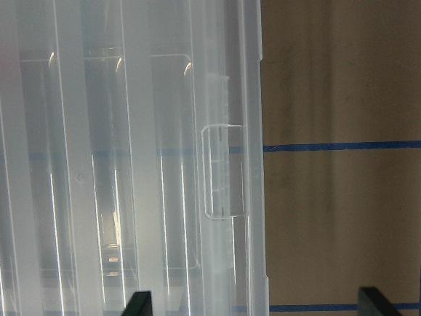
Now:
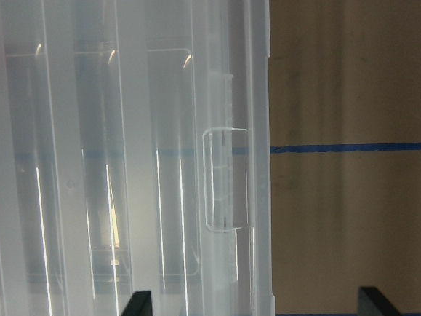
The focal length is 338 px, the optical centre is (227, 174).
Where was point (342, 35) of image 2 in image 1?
[331, 42]
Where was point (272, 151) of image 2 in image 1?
[266, 150]
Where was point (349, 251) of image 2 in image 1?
[341, 244]
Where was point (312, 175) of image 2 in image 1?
[305, 173]
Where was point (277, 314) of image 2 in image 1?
[274, 305]
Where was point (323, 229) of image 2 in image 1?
[316, 223]
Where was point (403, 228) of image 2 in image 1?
[391, 221]
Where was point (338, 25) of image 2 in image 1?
[327, 32]
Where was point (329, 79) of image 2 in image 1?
[320, 83]
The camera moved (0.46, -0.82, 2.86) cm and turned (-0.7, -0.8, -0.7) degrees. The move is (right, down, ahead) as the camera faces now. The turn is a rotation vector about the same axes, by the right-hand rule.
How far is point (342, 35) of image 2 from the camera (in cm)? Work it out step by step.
In image 1: (331, 42)
Lens distortion: small
Corrected for the turn = (331, 42) rotated by (0.7, 0.8, 0.7) degrees = (338, 38)
Disparity in x = 338 - 342 = -4 px, too small to triangulate
Depth: about 43.2 cm
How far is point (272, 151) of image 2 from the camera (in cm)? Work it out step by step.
In image 1: (266, 150)
Lens distortion: small
Corrected for the turn = (266, 150) rotated by (0.7, 0.8, 0.7) degrees = (271, 146)
Disparity in y = 146 - 151 = -5 px, too small to triangulate
Depth: about 45.4 cm
